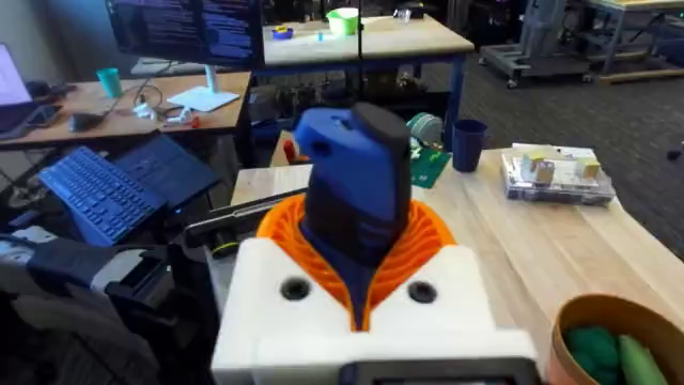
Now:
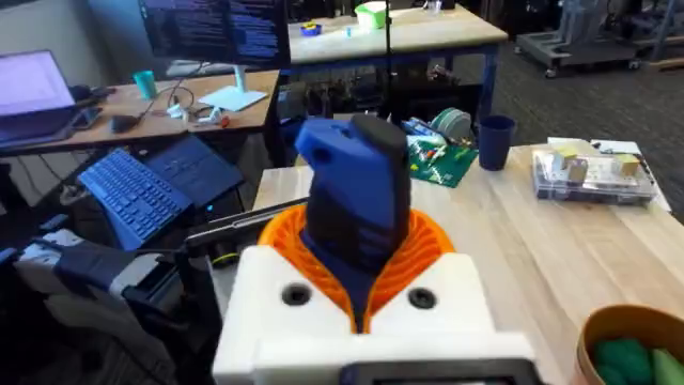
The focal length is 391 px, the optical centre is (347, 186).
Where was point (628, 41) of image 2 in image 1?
[582, 56]
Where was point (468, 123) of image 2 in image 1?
[439, 128]
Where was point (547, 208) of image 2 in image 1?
[517, 207]
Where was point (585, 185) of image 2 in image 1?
[551, 186]
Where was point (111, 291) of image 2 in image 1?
[93, 288]
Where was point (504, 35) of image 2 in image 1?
[471, 45]
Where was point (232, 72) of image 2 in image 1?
[203, 72]
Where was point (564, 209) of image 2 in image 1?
[533, 208]
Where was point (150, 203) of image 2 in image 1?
[119, 203]
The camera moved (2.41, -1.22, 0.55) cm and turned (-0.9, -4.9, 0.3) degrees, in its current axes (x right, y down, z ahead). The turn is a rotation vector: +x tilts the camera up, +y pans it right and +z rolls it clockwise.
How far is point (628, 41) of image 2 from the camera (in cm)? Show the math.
Match in image 1: (582, 56)
Lens distortion: small
Corrected for the turn = (582, 56) rotated by (0.9, 4.9, -0.3) degrees = (631, 40)
Parallax in x = 631 - 628 = 3 px, too small to triangulate
Estimated depth: about 360.1 cm
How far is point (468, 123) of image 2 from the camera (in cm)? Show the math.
Match in image 1: (439, 128)
Lens distortion: small
Corrected for the turn = (439, 128) rotated by (0.9, 4.9, -0.3) degrees = (475, 120)
Parallax in x = 475 - 468 = 7 px, too small to triangulate
Estimated depth: about 118.6 cm
